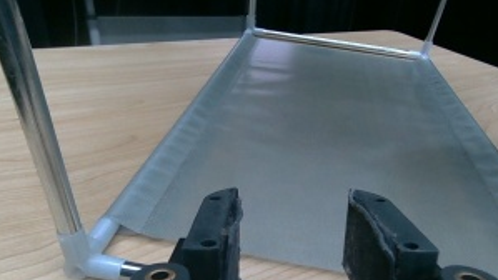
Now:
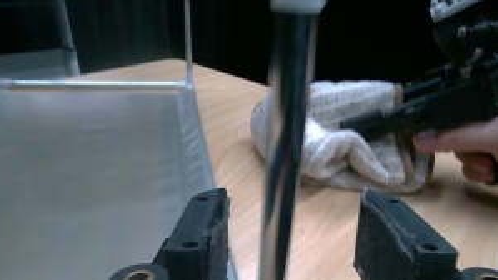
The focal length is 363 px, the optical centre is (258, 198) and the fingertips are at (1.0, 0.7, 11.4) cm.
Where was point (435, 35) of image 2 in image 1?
out of view
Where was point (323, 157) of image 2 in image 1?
out of view
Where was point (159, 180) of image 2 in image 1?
[433, 134]
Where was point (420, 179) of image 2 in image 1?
out of view
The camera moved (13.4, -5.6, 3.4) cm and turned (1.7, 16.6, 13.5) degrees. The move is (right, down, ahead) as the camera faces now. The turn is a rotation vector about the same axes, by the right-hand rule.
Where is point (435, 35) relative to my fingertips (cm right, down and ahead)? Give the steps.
Match in image 1: out of view, so can't triangulate
Estimated depth ≈ 26.1 cm
Right of the camera = (x - centre x) * depth / focal length = (435 - 258) * 26.1 / 363 = 12.7 cm
Down from the camera = (y - centre y) * depth / focal length = (35 - 198) * 26.1 / 363 = -11.7 cm
From the fingertips = (right, down, depth) - fingertips = (12.7, -11.7, 26.1) - (1.0, 0.7, 11.4) = (11.7, -12.4, 14.7) cm
If I closed now, would that point be between the fingertips? no
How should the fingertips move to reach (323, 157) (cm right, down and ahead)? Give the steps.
Match in image 1: out of view, so can't triangulate
Estimated depth ≈ 31.8 cm
Right of the camera = (x - centre x) * depth / focal length = (323 - 258) * 31.8 / 363 = 5.7 cm
Down from the camera = (y - centre y) * depth / focal length = (157 - 198) * 31.8 / 363 = -3.6 cm
From the fingertips = (right, down, depth) - fingertips = (5.7, -3.6, 31.8) - (1.0, 0.7, 11.4) = (4.7, -4.3, 20.4) cm
If I closed now, would that point be between the fingertips? no
